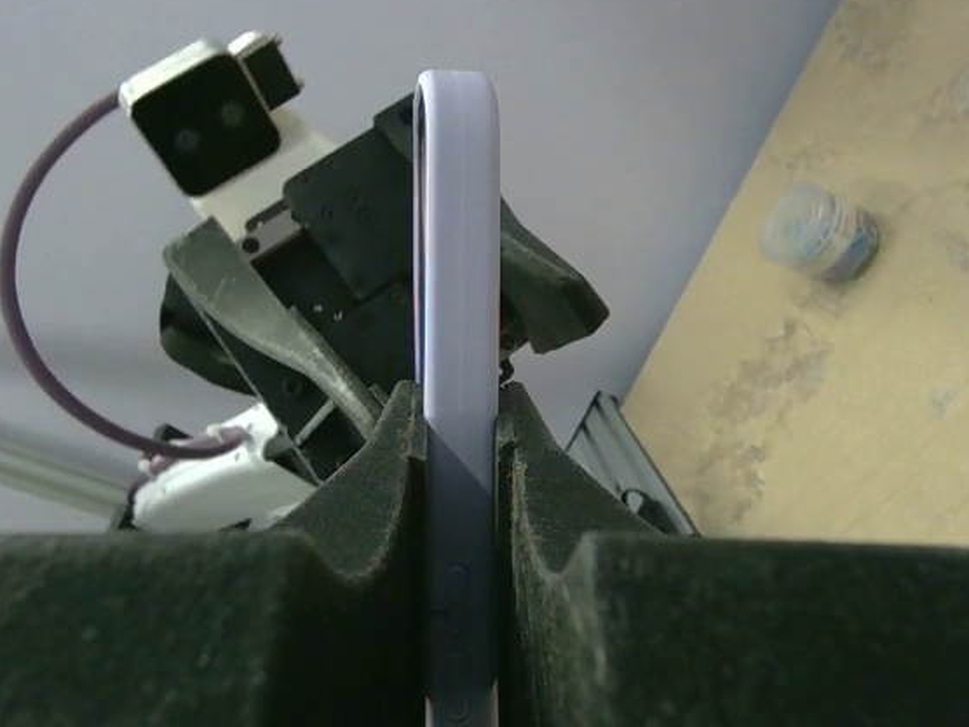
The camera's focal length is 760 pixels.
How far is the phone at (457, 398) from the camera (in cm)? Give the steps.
Real span ≈ 1.1 cm
Opposite edges: (422, 398), (497, 398)
Span in pixels = 497 − 422 = 75 px
Distance = focal length × real span / span in pixels = 760 × 1.1 / 75 = 11.1 cm
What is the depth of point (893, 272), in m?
0.486
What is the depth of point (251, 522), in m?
0.483
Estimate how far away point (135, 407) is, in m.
0.775
